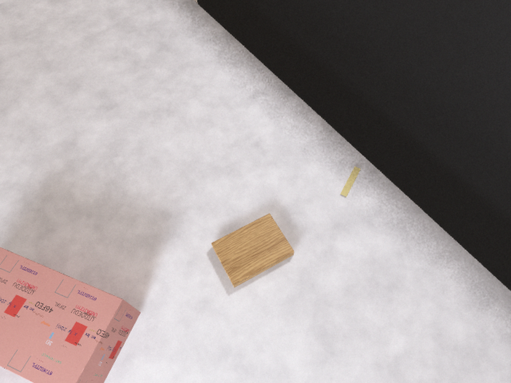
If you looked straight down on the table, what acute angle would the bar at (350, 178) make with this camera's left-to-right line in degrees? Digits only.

60

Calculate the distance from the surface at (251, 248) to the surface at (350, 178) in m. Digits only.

0.26

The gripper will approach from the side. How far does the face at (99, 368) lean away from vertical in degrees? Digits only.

0

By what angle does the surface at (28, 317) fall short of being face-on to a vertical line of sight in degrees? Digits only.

0

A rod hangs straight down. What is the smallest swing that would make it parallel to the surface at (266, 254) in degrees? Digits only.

90

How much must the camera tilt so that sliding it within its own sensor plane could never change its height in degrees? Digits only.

30

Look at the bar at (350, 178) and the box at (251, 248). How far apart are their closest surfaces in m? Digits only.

0.15

